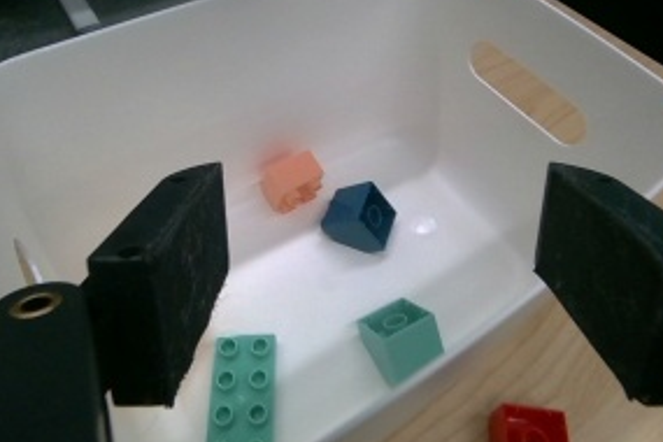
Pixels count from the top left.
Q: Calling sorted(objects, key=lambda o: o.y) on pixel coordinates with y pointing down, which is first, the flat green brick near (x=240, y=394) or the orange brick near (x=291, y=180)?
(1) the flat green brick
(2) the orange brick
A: 2
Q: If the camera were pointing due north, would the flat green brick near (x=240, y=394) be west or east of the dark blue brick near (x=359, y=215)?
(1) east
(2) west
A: 2
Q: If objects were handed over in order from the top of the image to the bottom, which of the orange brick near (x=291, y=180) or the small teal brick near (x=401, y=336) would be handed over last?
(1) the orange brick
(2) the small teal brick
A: 2
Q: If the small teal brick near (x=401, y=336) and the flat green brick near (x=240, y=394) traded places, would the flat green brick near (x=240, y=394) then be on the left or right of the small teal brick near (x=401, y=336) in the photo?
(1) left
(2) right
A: 2
